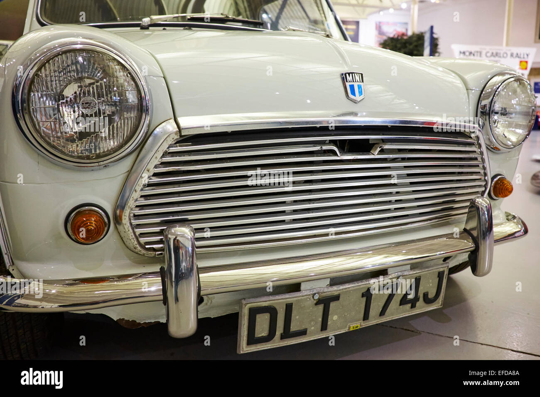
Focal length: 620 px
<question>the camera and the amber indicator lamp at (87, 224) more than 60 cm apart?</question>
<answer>Yep.</answer>
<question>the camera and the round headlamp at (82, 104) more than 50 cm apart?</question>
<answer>Yep.</answer>
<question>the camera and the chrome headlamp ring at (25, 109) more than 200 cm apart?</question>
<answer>Nope.</answer>
